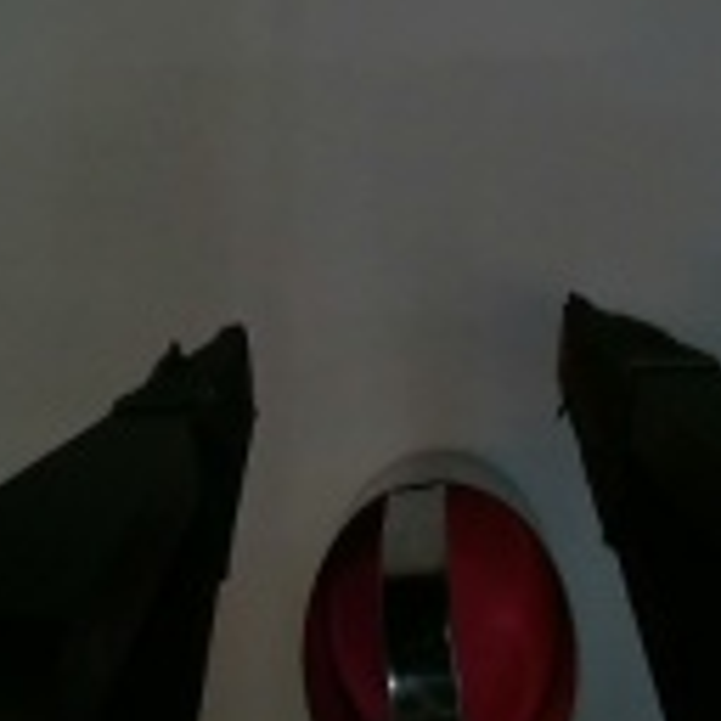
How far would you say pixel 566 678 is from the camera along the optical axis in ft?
0.656

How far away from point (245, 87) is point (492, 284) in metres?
0.073

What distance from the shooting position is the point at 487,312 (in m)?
0.216

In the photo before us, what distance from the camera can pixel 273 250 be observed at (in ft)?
0.727

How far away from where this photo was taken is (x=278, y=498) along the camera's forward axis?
0.223 m

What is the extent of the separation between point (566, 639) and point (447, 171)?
3.40 inches

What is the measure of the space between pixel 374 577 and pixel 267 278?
6.1 cm

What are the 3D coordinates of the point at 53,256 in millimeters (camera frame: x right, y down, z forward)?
(-80, -20, 228)

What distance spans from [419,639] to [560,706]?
6.7 cm

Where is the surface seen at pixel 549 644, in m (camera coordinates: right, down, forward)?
(0.044, 0.050, 0.212)

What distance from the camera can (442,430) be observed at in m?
0.218

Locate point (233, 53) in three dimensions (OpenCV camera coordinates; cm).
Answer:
(-3.2, -5.9, 22.1)

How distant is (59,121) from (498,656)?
15.0 centimetres

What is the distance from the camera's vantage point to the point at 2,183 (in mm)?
228

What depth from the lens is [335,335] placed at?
220 mm

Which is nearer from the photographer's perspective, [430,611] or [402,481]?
[430,611]

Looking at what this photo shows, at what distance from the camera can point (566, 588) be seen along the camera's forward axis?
0.216m

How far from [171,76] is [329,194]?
47 mm

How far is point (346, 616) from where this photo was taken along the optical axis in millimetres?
215

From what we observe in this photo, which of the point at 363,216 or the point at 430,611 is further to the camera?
the point at 363,216

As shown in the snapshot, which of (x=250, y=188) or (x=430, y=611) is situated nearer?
(x=430, y=611)
